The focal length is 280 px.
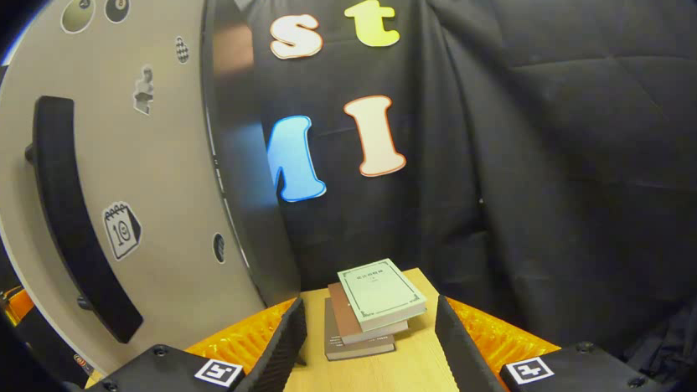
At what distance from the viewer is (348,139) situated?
88.4 centimetres

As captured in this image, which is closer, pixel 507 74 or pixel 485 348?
pixel 485 348

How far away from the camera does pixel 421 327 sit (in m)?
0.596

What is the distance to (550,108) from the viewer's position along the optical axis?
517mm

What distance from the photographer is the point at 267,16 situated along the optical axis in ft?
2.519

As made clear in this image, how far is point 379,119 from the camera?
89.4cm

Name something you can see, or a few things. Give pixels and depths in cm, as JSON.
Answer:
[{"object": "door", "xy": [167, 162], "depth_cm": 24.9}]

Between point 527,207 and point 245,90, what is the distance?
31.92 inches

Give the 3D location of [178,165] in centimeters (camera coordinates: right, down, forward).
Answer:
(-20.5, -4.1, 27.3)

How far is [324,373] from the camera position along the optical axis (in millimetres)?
509

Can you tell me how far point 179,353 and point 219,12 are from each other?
1.770 ft

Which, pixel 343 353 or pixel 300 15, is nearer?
pixel 343 353

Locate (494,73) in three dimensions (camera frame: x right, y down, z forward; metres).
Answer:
(0.444, -0.433, 0.653)

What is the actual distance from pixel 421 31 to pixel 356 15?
272 millimetres

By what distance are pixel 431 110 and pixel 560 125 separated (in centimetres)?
47.0

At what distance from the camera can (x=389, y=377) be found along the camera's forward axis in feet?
1.522

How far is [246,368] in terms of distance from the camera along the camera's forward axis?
0.078m
